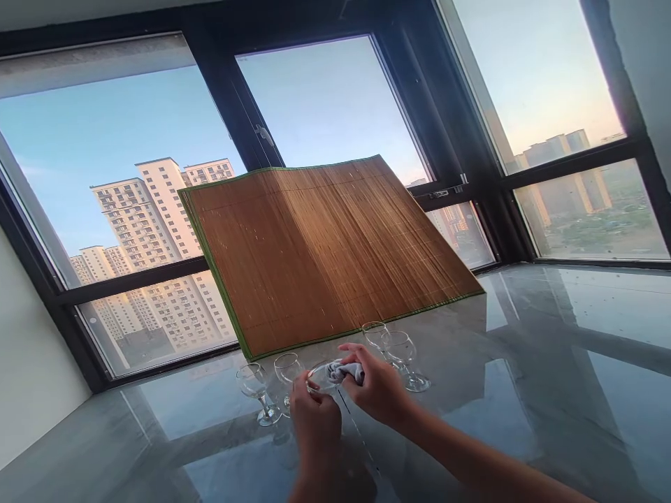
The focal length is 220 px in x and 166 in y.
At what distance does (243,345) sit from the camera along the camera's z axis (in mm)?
674

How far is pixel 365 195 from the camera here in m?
0.904

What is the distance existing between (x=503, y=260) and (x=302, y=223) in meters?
0.984

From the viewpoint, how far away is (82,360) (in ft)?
2.116

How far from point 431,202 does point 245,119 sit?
84.0 centimetres

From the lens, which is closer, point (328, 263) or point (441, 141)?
point (328, 263)

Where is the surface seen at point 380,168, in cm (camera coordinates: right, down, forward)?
(18.0, -46.4, 96.6)

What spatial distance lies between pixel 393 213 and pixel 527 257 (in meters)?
0.676

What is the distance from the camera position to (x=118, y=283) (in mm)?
715

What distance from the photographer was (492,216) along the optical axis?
1094 mm

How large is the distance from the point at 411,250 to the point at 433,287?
0.190m

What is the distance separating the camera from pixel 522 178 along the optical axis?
40.12 inches

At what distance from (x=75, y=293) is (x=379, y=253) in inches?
45.57

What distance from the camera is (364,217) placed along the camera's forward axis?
86.9cm

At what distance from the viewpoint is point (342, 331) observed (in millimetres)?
726

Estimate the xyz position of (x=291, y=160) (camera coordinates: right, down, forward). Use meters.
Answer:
(-0.257, -0.684, 1.211)

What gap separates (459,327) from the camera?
668mm

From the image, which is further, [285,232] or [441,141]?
[441,141]

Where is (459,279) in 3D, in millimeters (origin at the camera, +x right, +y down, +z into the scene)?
(429, 132, 874)

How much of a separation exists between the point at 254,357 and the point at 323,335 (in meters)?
0.245
